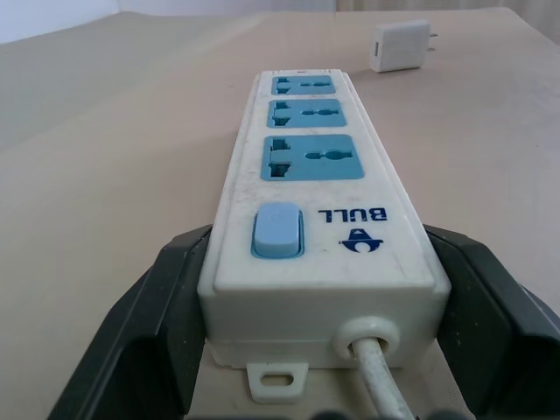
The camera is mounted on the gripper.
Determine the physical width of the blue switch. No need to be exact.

12 mm

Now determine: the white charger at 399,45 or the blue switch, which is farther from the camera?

The white charger

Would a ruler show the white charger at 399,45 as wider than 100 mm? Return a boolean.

False

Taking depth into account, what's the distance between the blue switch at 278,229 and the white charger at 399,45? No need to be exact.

270 mm

